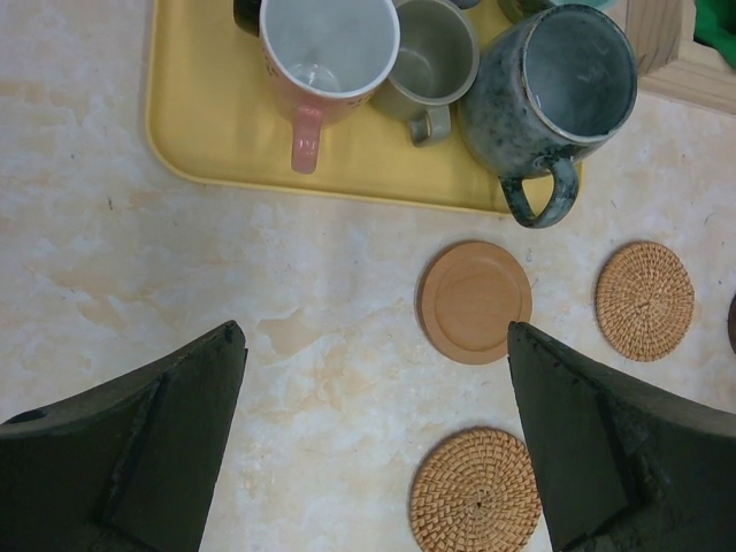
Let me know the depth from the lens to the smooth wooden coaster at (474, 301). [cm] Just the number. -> 32.7
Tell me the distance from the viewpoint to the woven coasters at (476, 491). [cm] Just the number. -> 32.8
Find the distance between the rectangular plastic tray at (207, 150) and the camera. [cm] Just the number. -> 28.2
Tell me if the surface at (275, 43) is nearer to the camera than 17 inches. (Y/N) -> Y.
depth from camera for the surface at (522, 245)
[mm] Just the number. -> 343
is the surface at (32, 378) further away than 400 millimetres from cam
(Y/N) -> N.
